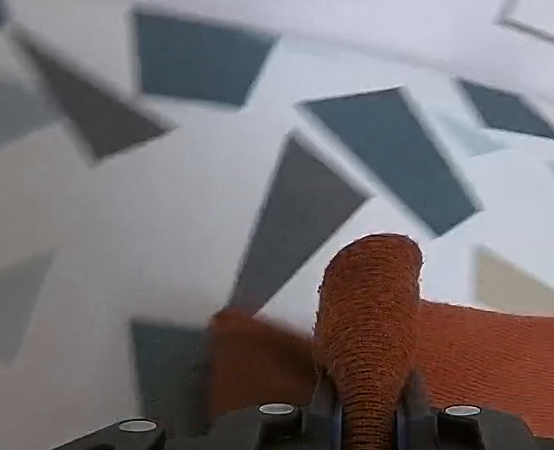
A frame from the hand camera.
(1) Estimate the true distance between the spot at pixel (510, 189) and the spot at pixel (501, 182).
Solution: 0.8 centimeters
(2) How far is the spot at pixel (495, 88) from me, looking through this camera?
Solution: 53.5 centimeters
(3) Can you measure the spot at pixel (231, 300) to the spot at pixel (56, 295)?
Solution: 7.1 centimeters
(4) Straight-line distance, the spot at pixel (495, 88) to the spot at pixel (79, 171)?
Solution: 39.0 centimeters
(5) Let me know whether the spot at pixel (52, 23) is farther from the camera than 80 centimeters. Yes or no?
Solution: no
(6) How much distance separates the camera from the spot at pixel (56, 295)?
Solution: 22.8 centimeters
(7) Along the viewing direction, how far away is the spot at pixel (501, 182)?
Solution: 41.0 centimeters
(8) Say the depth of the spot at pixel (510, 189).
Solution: 40.8 centimeters
